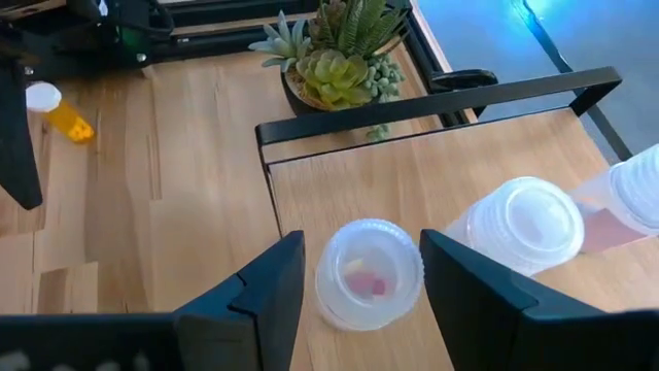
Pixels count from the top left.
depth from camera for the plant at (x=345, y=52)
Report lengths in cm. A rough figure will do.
30
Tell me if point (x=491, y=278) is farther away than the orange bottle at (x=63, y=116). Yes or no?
no
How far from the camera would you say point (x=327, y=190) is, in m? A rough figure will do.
0.17
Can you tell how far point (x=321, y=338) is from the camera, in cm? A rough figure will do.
14
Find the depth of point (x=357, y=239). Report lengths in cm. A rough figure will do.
10
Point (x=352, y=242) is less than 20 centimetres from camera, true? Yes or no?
yes
